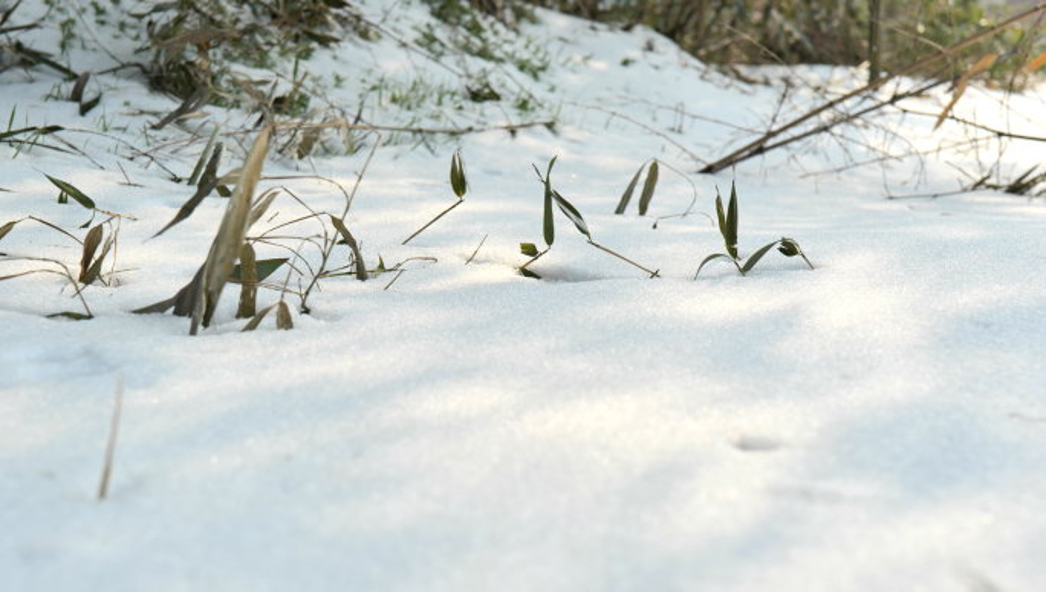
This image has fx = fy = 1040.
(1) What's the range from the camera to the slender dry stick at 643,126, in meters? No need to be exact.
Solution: 1.66 meters.
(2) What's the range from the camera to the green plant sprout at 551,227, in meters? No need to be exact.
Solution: 1.11 meters.
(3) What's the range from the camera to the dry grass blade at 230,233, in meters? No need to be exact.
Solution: 0.78 meters.
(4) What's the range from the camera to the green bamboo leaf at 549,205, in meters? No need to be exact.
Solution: 1.10 meters.
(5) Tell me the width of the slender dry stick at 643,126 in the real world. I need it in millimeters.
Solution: 3 millimeters.
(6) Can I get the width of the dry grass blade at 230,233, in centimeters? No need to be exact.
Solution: 2 centimeters.
